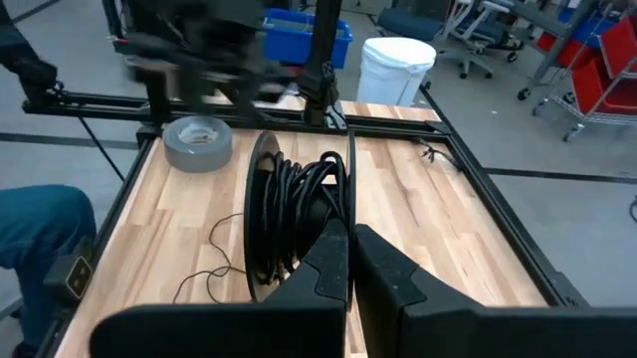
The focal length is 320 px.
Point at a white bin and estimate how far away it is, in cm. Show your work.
Pixel: (399, 58)
Edge pixels: (361, 67), (424, 75)
Size in pixels = √((424 − 361)² + (75 − 67)²) = 64 px
Real size ≈ 38.3 cm
Depth = focal length × real size ÷ size in pixels = 320 × 38.3 ÷ 64 = 191.5 cm
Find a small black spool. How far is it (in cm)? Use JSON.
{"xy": [306, 210], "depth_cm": 11.7}
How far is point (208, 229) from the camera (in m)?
0.548
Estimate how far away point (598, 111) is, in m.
2.589
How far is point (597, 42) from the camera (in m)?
2.612
